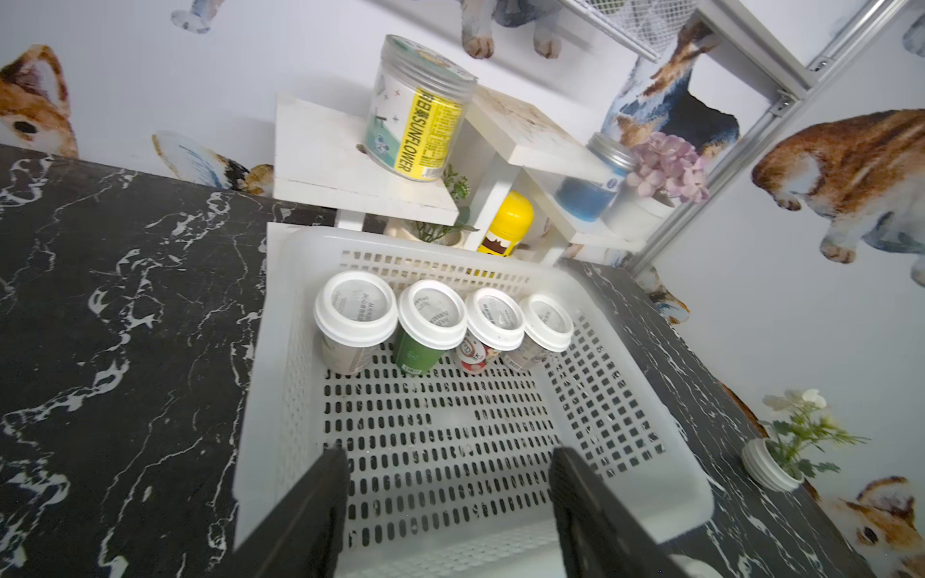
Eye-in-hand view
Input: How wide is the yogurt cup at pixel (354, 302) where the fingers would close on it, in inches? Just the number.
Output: 2.5
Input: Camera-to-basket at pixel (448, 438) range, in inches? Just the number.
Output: 12.2
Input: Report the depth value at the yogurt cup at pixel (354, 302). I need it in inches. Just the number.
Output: 11.3
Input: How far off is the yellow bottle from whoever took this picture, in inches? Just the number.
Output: 17.0
